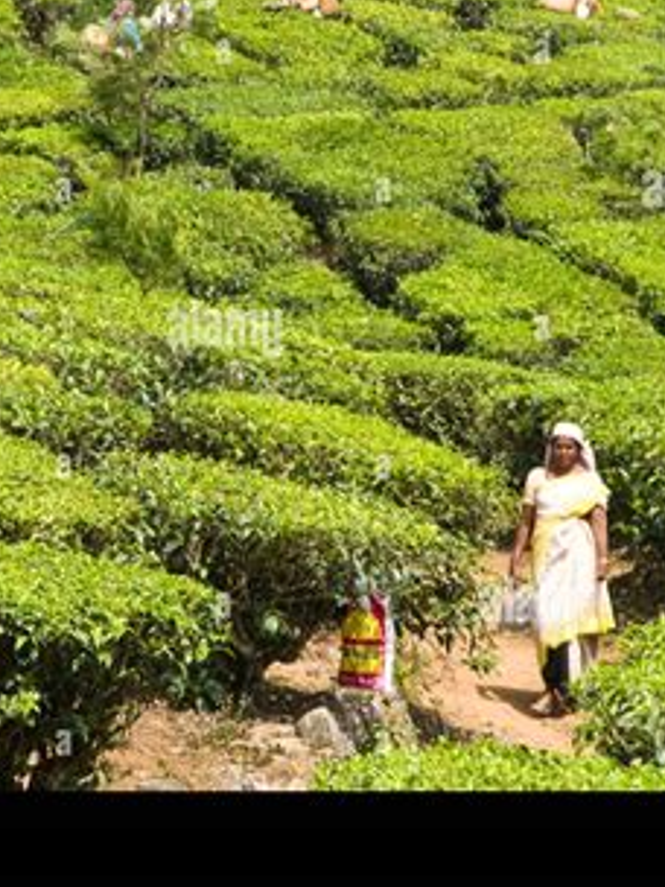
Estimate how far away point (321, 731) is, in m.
11.641
